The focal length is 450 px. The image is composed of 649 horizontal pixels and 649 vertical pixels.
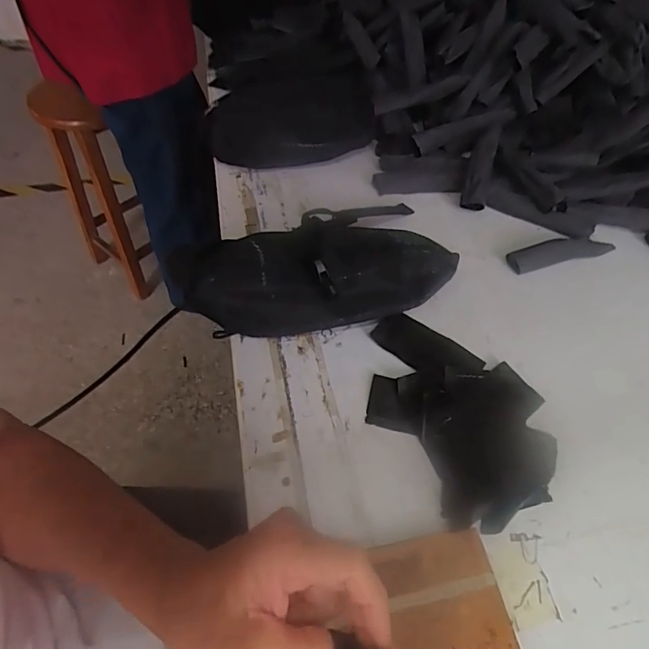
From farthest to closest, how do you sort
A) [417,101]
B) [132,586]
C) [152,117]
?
[152,117], [417,101], [132,586]

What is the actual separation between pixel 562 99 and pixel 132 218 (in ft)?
4.660

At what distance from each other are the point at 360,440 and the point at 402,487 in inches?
2.24

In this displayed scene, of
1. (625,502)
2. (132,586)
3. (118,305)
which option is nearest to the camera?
(132,586)

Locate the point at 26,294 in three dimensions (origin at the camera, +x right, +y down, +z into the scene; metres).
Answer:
(-1.040, -0.106, 1.576)

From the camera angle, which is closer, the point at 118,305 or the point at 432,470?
the point at 432,470

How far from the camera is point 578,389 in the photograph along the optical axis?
1.514 feet

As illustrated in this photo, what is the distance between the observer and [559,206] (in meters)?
0.604

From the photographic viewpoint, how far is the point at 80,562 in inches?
9.80

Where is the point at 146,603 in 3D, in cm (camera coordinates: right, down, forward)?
(-8.8, 13.8, 22.5)

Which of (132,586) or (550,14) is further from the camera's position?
(550,14)

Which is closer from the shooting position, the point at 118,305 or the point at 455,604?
the point at 455,604

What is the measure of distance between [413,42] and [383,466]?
2.182 ft

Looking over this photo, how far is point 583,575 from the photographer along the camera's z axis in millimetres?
362

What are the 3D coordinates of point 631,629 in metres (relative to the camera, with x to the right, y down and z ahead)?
(0.233, 0.231, 0.342)

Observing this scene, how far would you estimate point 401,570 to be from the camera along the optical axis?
1.162 feet

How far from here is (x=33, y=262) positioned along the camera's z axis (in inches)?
66.83

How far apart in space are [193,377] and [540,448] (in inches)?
43.32

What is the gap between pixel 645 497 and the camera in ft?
1.316

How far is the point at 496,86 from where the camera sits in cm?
65.9

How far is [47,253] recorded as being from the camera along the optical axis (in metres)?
1.718

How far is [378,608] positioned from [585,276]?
499 mm

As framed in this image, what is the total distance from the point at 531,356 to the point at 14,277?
180.9 cm
